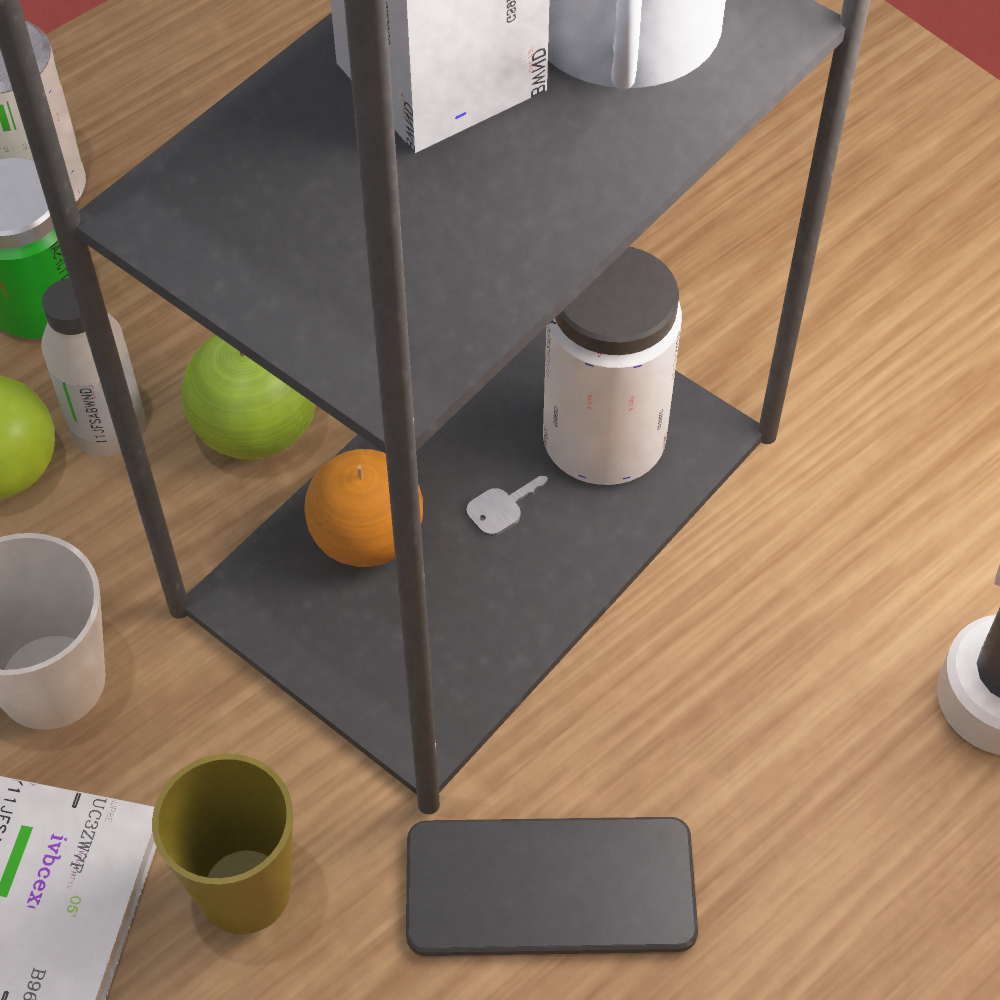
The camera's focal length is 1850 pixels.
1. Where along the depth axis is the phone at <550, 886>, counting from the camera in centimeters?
94 cm
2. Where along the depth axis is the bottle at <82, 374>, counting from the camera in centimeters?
103 cm
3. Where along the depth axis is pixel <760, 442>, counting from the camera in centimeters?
111 cm
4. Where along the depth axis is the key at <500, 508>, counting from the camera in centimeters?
107 cm
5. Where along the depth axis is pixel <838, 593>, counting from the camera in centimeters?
105 cm
